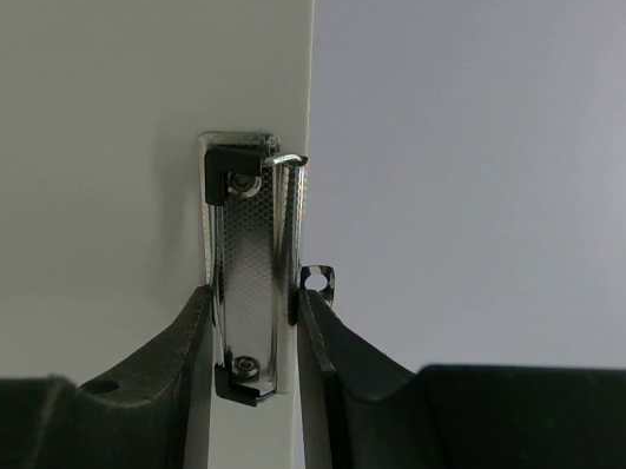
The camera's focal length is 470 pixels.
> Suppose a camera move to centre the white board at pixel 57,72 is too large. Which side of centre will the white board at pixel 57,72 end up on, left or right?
Right
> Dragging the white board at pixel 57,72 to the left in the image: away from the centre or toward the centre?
Away from the centre
